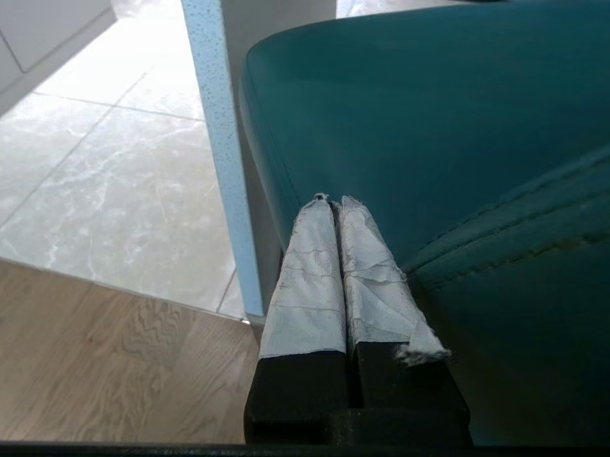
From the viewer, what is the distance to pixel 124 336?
0.836 metres

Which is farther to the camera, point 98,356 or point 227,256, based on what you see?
point 227,256

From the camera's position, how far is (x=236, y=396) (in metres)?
0.766

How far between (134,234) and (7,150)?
552mm

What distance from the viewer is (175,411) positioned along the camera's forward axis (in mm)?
746

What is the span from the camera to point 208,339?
32.82 inches

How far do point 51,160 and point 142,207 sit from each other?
356mm

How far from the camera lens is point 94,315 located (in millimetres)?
864

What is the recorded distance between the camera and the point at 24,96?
1359 mm

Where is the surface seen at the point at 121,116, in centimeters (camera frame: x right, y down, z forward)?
(-57.9, -35.4, 129.9)

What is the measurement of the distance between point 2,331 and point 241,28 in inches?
32.32

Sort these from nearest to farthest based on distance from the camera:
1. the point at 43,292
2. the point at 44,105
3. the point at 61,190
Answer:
the point at 43,292, the point at 61,190, the point at 44,105

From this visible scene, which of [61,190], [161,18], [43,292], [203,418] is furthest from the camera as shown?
[161,18]

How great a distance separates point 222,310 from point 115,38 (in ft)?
4.271

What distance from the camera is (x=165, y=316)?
86.5 centimetres

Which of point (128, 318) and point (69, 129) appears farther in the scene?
point (69, 129)

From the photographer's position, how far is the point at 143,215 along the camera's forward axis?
40.97 inches

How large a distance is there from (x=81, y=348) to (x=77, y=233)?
0.312 meters

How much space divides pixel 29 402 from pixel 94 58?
1247 millimetres

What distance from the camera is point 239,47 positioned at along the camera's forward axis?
41.5cm

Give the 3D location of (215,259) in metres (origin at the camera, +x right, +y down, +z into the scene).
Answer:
(-0.208, 0.074, 0.959)

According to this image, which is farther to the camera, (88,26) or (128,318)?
(88,26)

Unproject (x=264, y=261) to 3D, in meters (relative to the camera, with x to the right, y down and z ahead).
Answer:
(-0.073, 0.060, 0.748)
